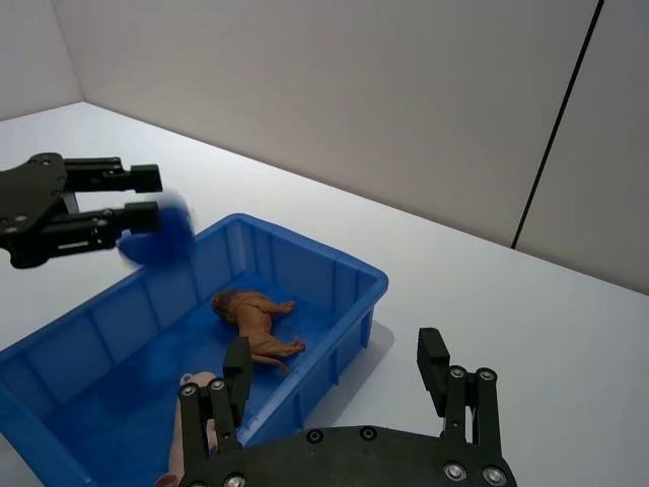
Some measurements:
[request] Who is nearer to the camera, the surface at [203, 15] or the surface at [365, 353]? Answer in a sentence.
[reply] In the comparison between the surface at [203, 15] and the surface at [365, 353], the closer to the camera is the surface at [365, 353].
[request] Say the depth of the surface at [144, 116]. No need to be exact. Answer in a sentence.
[reply] The distance between the lens and the surface at [144, 116] is 81 cm.
[request] Is the gap between the camera and the surface at [613, 307] smaller than 26 cm? Reply YES or NO.
[reply] NO
[request] Looking at this photo, what's the depth of the surface at [519, 346]? No need to be exact. Answer in a sentence.
[reply] The range from the camera to the surface at [519, 346] is 36 cm.
[request] Work out how far the surface at [244, 108] is from the camera's viewpoint. No need to be exact. Answer in a sentence.
[reply] Looking through the camera, the surface at [244, 108] is about 64 cm away.
[request] If I'm looking through this camera, how far away is the surface at [359, 177]? No need to be exact. Answer in a sentence.
[reply] The estimated depth of the surface at [359, 177] from the camera is 57 cm.
